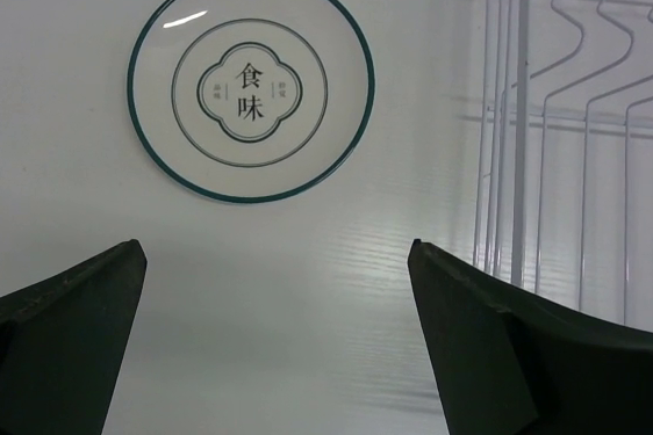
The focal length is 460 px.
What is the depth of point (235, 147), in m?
0.342
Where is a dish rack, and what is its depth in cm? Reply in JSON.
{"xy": [567, 227], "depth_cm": 33.6}
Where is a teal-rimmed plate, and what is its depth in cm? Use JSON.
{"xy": [250, 71], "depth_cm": 35.0}
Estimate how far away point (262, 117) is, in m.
0.345
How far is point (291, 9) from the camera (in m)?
0.358
